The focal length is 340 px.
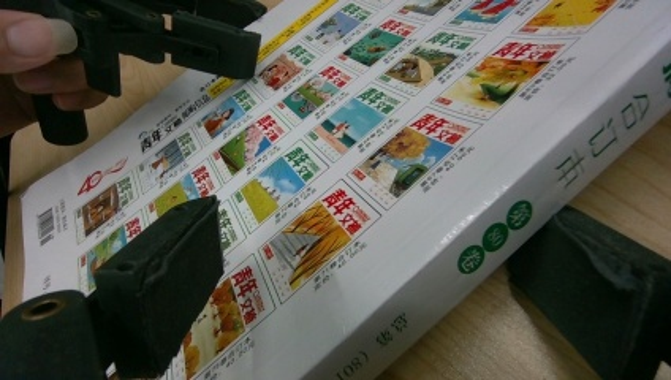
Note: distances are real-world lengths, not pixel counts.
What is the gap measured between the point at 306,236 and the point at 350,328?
3.0 centimetres

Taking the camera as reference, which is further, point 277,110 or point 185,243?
point 277,110

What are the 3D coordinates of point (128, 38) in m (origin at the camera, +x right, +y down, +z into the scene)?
(-0.087, -0.064, 0.144)

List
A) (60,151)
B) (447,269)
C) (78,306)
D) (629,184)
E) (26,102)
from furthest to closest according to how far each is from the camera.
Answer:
(60,151), (26,102), (629,184), (447,269), (78,306)

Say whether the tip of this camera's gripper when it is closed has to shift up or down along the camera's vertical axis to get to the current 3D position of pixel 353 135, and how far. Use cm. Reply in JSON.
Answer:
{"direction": "up", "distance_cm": 2.6}

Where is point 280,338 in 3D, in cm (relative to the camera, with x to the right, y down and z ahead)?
(-1.2, 3.5, 8.0)

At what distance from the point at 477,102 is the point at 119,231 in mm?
145

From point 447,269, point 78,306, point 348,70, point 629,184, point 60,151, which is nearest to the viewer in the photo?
point 78,306

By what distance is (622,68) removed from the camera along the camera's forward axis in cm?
8.4

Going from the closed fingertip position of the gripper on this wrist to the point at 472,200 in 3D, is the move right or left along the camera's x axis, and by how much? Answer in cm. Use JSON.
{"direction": "right", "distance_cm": 2.2}

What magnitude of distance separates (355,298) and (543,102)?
0.222 feet

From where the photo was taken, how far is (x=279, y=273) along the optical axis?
3.61 inches

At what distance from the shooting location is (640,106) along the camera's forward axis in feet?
0.267

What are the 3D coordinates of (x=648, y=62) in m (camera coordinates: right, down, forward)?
(0.075, -0.031, 0.081)

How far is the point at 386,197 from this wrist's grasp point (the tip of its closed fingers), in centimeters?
2.3

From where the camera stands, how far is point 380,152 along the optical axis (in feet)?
0.334

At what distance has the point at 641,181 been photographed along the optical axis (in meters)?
0.097

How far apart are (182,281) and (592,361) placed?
8.2cm

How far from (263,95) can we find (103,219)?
92mm

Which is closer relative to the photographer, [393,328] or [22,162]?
[393,328]

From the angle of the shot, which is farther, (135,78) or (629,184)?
(135,78)

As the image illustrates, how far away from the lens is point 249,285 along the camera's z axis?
0.094 meters

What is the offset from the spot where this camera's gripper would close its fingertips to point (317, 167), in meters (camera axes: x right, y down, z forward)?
(-0.014, -0.016, 0.001)

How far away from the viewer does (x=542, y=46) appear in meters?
0.098

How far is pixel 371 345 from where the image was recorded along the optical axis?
0.076 m

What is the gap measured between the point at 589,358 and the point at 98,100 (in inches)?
9.38

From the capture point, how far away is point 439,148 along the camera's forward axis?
93mm
